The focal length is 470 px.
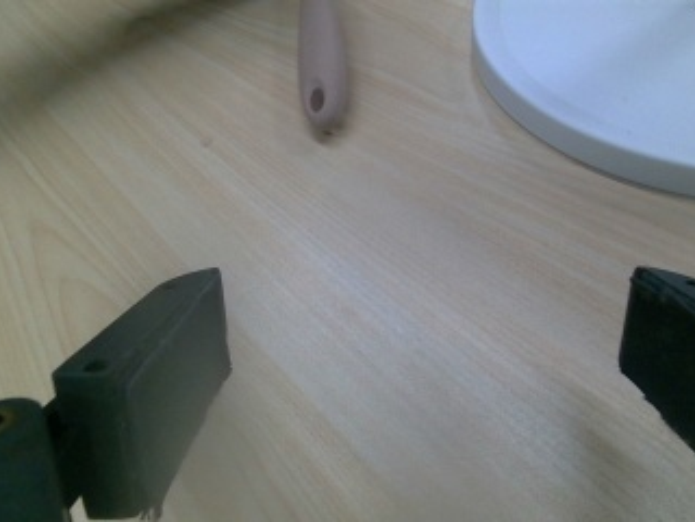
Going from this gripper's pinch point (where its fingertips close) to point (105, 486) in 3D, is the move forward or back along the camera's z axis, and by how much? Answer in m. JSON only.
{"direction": "back", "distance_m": 0.046}

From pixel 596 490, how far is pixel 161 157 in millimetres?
206

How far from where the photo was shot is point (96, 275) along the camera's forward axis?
0.609ft

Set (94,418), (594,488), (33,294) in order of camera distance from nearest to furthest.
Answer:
(94,418) → (594,488) → (33,294)

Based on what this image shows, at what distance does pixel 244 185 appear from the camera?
0.636ft

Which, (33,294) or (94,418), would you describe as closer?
(94,418)

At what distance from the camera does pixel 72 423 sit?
2.49 inches

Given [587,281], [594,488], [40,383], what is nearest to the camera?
[594,488]

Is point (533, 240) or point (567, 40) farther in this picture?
point (567, 40)

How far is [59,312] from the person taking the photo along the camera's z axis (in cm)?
17.9

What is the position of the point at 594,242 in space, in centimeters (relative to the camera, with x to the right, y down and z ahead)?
(7.7, -0.6, 14.1)

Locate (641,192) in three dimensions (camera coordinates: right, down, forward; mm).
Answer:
(96, -22, 146)

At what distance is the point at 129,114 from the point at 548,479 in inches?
9.53

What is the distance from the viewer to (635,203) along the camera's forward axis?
0.475 feet

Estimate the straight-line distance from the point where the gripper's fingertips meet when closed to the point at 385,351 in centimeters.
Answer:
3.3

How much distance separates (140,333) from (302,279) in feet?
0.294

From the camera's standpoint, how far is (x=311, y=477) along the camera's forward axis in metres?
0.124

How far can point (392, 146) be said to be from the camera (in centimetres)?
18.6

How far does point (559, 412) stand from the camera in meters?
0.117

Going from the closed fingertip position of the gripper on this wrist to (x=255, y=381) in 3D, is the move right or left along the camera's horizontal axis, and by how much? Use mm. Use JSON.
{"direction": "left", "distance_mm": 44}

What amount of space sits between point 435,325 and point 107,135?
191mm

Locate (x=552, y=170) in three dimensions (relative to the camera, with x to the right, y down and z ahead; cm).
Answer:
(7.2, -3.2, 16.0)

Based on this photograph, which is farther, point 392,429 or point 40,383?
point 40,383

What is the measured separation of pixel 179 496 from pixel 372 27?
0.220 m

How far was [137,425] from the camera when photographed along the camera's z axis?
65 mm

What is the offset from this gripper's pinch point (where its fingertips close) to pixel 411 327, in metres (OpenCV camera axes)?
(0.002, 0.011, 0.029)

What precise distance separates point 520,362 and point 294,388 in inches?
2.56
